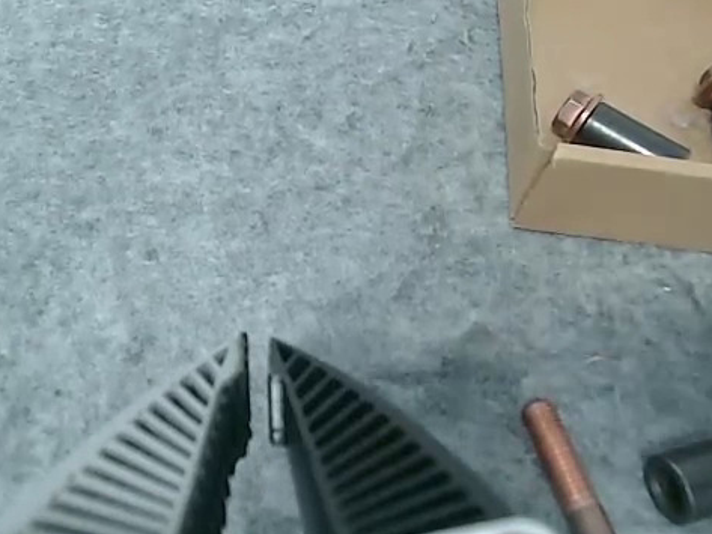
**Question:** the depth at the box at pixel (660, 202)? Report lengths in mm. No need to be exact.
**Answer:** about 212 mm

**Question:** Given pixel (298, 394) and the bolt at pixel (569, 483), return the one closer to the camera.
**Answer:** pixel (298, 394)

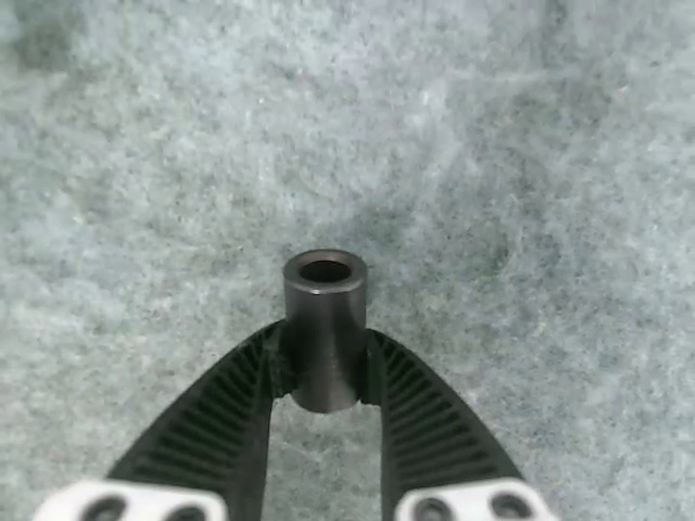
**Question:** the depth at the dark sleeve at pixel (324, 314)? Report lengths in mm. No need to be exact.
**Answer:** about 106 mm

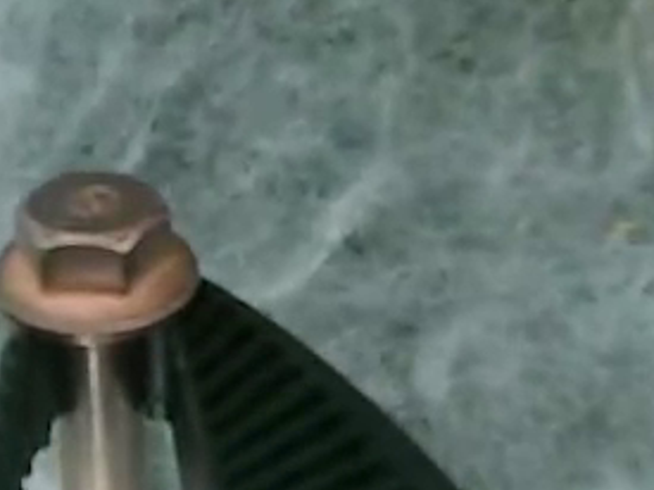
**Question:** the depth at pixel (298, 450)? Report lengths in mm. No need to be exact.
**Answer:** about 99 mm

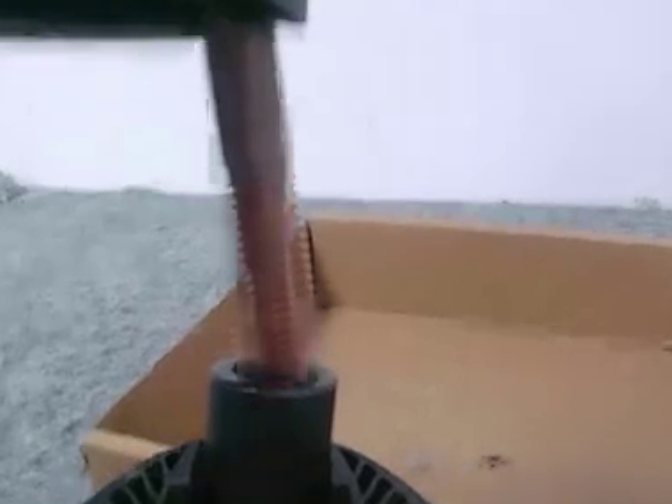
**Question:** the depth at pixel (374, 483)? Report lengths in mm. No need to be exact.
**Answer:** about 108 mm

